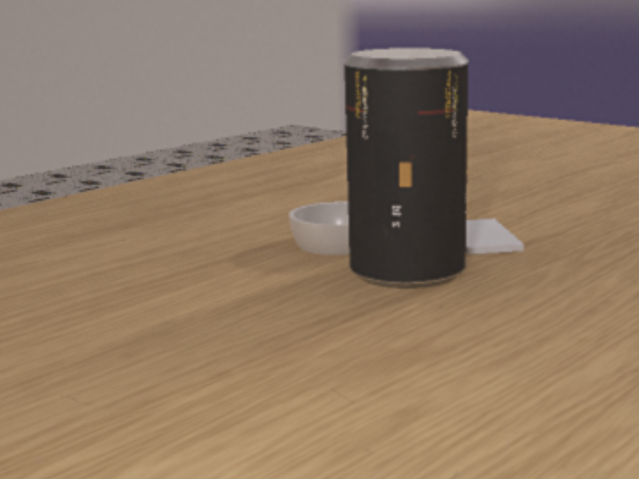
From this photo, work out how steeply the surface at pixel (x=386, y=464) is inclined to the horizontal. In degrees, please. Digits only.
0

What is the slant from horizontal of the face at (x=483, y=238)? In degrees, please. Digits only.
1

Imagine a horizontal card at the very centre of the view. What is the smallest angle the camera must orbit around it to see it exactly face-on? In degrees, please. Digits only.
74

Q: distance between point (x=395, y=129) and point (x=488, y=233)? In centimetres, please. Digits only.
14.2

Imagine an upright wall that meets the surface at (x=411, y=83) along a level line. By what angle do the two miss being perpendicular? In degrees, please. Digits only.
90

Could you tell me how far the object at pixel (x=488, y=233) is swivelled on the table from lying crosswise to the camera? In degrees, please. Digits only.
83

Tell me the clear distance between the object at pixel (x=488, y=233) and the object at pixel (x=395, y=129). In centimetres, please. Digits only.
1.8

